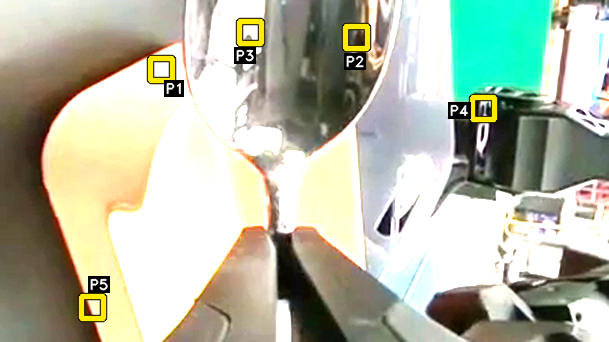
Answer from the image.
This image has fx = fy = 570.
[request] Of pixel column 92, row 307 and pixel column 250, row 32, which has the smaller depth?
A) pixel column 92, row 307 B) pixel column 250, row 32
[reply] B)
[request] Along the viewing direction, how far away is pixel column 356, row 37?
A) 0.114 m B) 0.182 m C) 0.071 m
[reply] A)
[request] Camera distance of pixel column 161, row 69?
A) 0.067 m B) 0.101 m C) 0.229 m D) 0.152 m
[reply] C)
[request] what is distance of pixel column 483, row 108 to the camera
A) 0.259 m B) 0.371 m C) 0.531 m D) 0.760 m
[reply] C)
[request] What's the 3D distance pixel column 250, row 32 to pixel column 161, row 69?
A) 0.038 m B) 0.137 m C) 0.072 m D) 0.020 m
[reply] B)
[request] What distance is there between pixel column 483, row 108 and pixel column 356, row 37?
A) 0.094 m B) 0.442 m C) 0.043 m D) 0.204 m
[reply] B)
